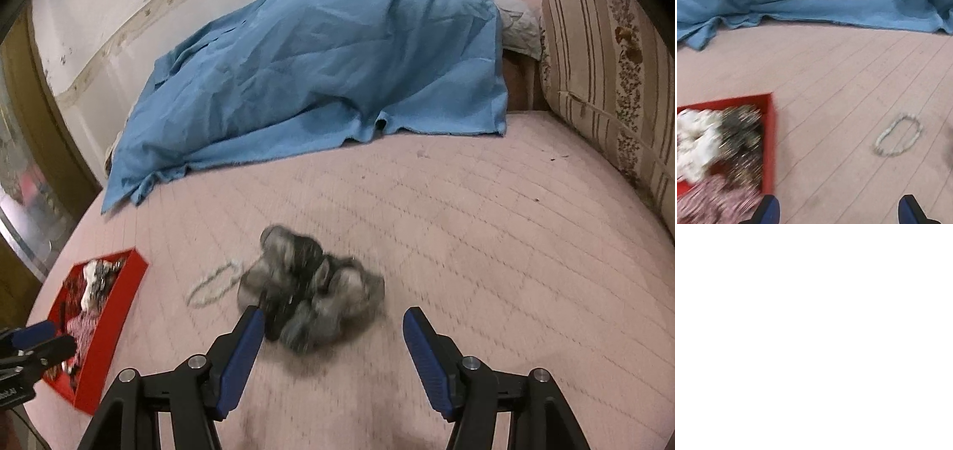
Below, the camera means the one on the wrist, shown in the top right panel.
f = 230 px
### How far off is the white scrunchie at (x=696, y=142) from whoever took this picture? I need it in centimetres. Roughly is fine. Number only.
22

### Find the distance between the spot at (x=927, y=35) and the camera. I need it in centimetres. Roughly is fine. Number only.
39

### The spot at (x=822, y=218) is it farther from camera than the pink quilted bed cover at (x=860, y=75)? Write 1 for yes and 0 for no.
0

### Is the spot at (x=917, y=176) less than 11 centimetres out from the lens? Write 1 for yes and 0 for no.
0

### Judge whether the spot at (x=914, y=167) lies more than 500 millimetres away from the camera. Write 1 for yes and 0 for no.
0

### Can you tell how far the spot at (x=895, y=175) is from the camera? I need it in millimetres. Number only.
217

